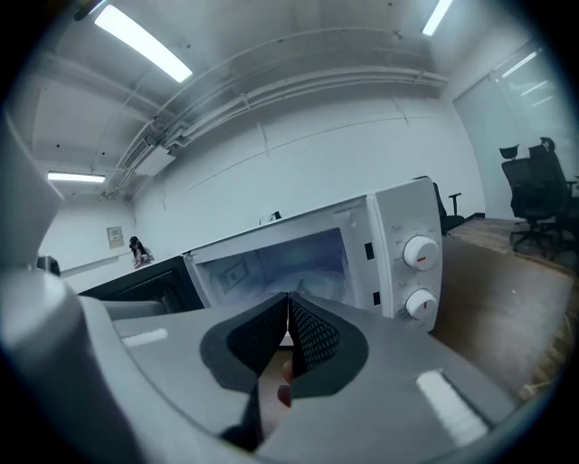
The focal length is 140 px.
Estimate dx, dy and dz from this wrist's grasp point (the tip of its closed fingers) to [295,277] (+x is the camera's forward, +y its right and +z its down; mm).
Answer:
(346, 23, 115)

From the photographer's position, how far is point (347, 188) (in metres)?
1.856

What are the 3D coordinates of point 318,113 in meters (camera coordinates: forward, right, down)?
(1.802, 0.454, -1.841)

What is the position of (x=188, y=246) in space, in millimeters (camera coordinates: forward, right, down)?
(2401, -2071, 357)

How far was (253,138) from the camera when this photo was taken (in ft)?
6.586

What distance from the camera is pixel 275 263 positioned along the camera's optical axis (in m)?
0.489

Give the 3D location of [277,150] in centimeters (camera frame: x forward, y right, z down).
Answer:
(196.8, -20.8, -120.9)

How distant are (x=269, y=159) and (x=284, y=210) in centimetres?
85.7

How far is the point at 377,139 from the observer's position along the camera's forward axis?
1.692m

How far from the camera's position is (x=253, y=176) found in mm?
2063

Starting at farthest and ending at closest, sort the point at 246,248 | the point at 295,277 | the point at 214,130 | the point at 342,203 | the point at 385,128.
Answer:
the point at 214,130, the point at 385,128, the point at 295,277, the point at 246,248, the point at 342,203

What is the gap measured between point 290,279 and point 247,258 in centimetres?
16.8

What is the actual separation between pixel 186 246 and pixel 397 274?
10.565 ft

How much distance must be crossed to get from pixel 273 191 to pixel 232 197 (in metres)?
0.711

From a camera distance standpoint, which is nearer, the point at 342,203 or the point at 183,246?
the point at 342,203

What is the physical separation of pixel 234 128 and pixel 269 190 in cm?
139.3

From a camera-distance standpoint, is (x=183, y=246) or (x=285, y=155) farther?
(x=183, y=246)

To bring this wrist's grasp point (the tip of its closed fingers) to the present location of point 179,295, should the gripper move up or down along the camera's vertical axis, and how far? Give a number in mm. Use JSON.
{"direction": "down", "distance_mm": 74}

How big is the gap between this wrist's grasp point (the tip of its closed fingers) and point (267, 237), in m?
0.102

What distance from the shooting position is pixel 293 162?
6.383ft

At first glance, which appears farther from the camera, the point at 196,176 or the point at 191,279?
the point at 196,176

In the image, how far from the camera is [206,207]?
7.391 ft

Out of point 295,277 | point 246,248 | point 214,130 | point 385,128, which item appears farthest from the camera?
point 214,130

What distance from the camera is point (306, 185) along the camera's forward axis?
1.949m

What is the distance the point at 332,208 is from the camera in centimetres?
17.2

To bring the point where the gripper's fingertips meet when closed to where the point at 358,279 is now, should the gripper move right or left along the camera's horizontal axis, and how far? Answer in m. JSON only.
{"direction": "right", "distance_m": 0.106}

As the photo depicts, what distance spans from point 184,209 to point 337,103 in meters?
3.434
